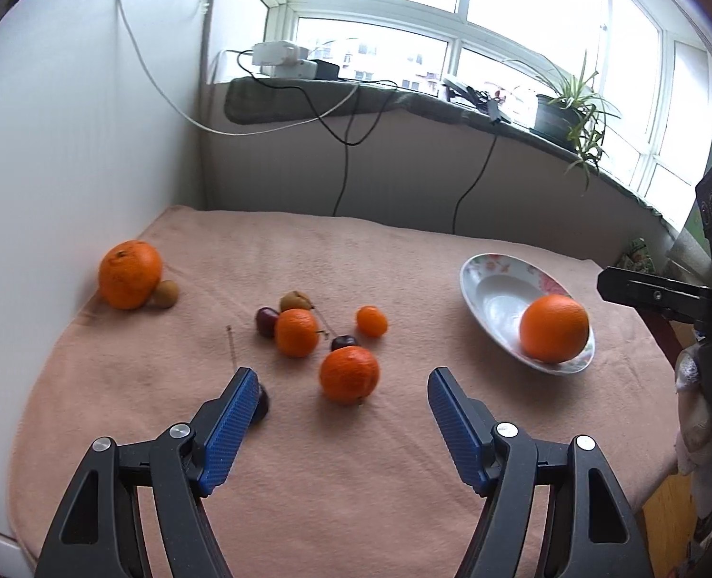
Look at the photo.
Q: Looking from the camera, how much further away is point (431,201) than point (458,423)?
A: 17.7 inches.
Q: Report the depth value at point (421,151).
A: 18.6 inches.
Q: Tell me the distance between the camera and point (522,267).
A: 13.1 inches.
